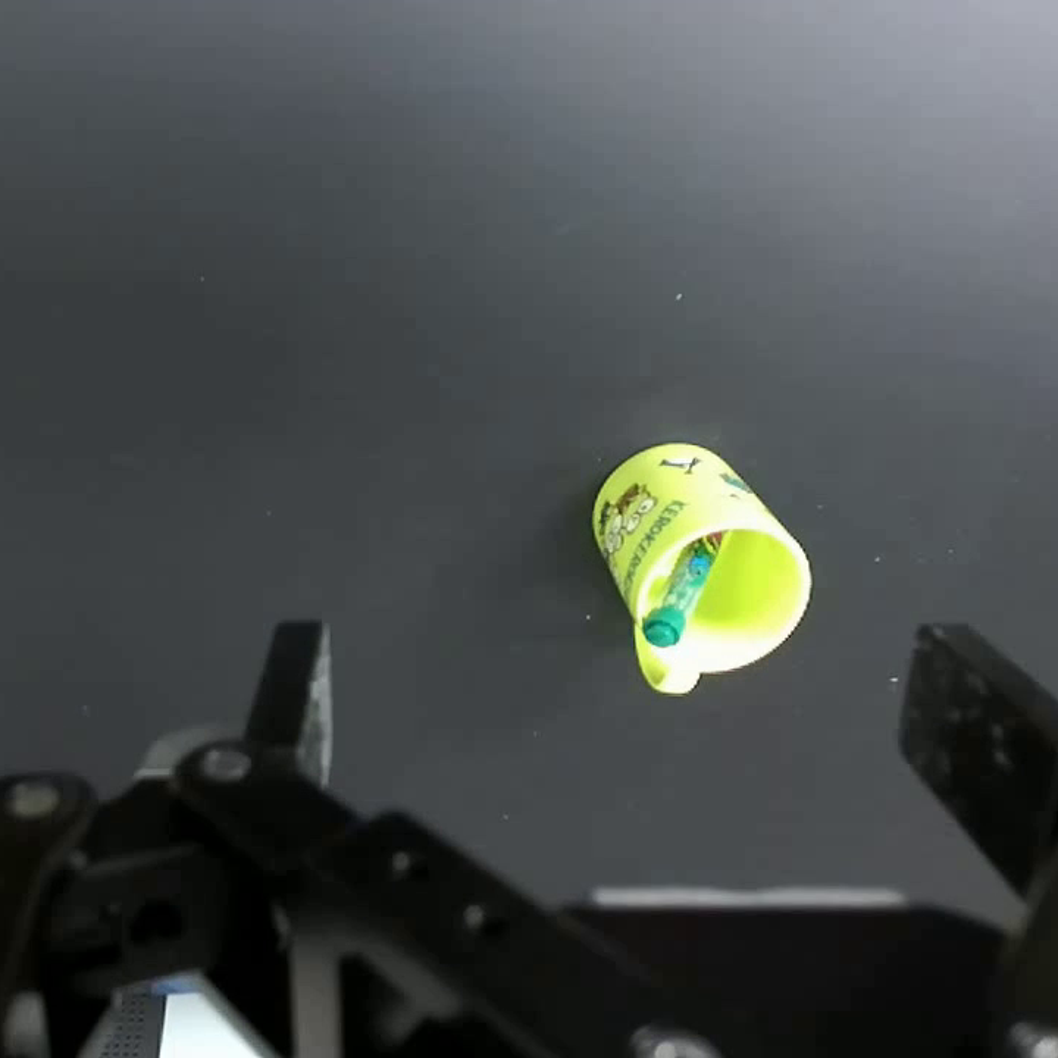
To move the upright yellow mug farther from the frame's centre, would a left or right pan of the camera help?
A: left
B: right
A
Is there more horizontal room between the upright yellow mug and the left edge of the photo than between it and the right edge?
A: no
B: yes
B
